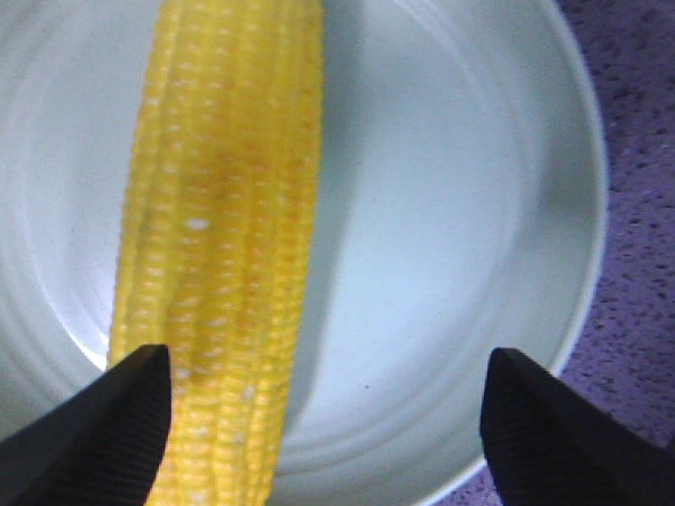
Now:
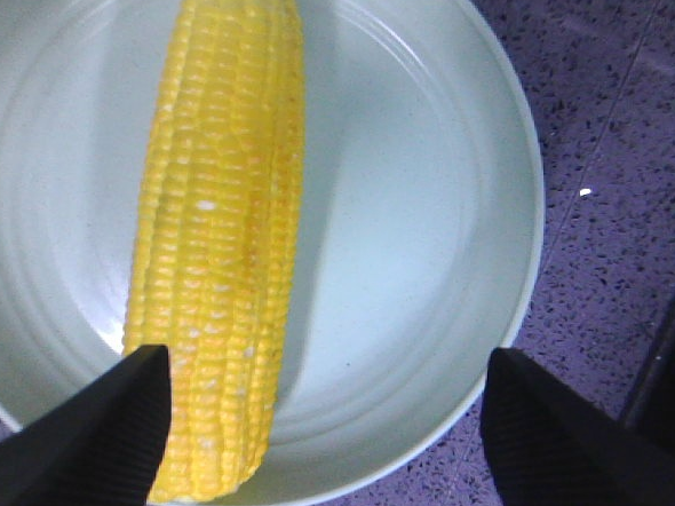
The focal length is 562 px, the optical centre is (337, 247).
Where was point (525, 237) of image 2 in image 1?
[580, 251]
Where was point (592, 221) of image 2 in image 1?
[652, 227]
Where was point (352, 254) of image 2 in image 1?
[375, 264]
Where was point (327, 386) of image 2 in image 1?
[344, 411]
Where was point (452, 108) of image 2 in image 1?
[496, 95]
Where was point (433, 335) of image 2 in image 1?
[465, 357]
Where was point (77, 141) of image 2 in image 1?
[56, 132]
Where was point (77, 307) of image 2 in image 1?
[61, 322]
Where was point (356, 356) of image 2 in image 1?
[377, 378]
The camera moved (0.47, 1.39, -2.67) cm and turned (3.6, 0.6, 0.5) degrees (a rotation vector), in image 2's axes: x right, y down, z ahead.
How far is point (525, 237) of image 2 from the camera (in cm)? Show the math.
In image 1: (580, 251)
Lens distortion: small
With the camera's turn undone = (580, 251) rotated by (-3.6, -0.6, -0.5) degrees = (574, 284)
Disparity in x = 574 - 525 = 49 px
Pixels from centre = 574 - 337 = 237 px
Depth = (focal length · move right - pixels from centre · move ahead) / disparity = (562 · 0.47 - 237 · (-2.67)) / 49 = (264.14 - (-632.79)) / 49 = 896.93 / 49 = 18.3 cm
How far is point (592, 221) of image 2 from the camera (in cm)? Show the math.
In image 1: (652, 227)
Lens distortion: small
With the camera's turn undone = (652, 227) rotated by (-3.6, -0.6, -0.5) degrees = (644, 260)
Disparity in x = 644 - 592 = 52 px
Pixels from centre = 644 - 337 = 307 px
Depth = (focal length · move right - pixels from centre · move ahead) / disparity = (562 · 0.47 - 307 · (-2.67)) / 52 = (264.14 - (-819.69)) / 52 = 1083.83 / 52 = 20.8 cm
